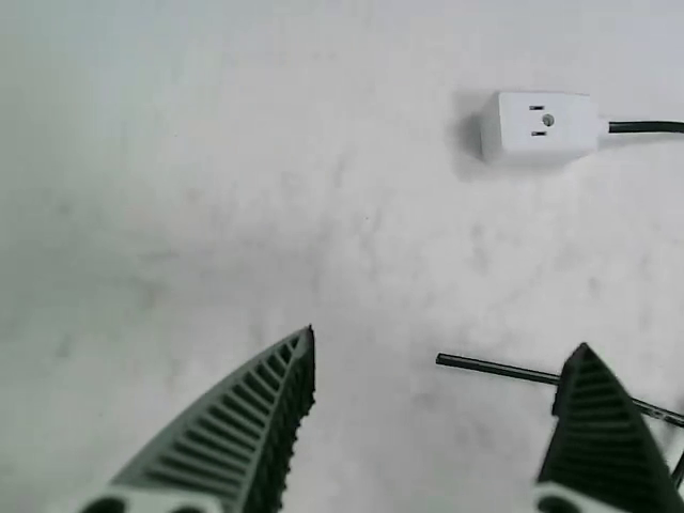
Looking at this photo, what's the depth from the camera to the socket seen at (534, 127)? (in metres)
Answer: around 0.220 metres
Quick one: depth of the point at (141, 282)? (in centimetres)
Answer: around 21.4 centimetres
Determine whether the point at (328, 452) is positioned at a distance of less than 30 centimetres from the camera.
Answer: yes
